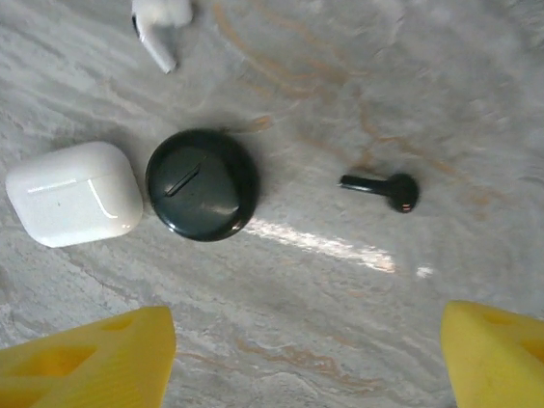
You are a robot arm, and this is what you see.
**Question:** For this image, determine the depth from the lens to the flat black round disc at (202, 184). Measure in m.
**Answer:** About 0.15 meters.

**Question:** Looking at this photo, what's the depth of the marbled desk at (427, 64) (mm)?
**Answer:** About 146 millimeters.

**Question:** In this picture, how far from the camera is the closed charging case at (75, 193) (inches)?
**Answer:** About 6 inches.

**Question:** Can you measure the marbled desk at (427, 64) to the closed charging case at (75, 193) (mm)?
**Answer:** About 157 millimeters.

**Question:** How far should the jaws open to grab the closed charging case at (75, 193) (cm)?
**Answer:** About 6 centimeters.

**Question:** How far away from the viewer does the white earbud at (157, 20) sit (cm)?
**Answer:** About 15 centimeters.

